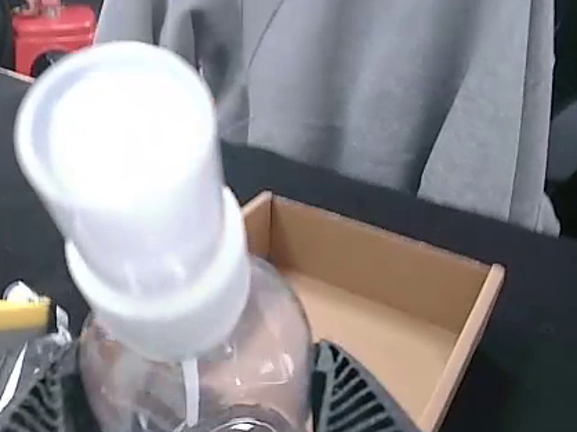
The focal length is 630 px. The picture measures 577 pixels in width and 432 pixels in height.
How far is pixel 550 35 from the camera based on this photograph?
2.054ft

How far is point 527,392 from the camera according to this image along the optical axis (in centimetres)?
35.0

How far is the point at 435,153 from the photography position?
68.1 centimetres

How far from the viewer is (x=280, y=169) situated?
21.87 inches

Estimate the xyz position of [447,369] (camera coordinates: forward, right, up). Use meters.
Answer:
(0.288, 0.072, -0.069)

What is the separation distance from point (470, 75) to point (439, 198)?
12.6 cm

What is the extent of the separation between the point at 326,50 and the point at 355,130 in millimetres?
93

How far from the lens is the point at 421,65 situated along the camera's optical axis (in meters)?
0.655

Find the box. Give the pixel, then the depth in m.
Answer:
(476,322), 0.319 m

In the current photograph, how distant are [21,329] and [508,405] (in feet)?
0.831

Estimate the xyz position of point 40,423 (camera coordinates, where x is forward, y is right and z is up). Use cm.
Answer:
(9.4, -3.9, -3.3)

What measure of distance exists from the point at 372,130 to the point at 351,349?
384mm

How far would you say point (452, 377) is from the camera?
286 millimetres

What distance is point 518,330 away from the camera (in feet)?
1.292

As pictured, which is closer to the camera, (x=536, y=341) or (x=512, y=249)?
(x=536, y=341)

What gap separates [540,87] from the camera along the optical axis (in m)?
0.635

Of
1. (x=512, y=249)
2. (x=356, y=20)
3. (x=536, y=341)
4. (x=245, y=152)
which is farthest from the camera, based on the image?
(x=356, y=20)

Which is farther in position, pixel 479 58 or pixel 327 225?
pixel 479 58
